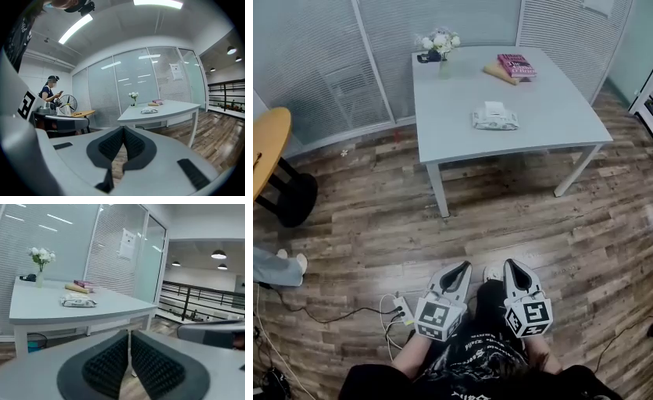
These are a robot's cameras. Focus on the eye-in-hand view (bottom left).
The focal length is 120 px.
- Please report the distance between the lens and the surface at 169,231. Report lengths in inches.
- 112.2 in
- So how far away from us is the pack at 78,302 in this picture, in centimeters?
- 67.6 cm
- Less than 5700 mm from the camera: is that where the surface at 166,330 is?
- Yes
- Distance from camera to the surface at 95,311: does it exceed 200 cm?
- No
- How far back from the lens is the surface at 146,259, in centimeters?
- 252.9 cm
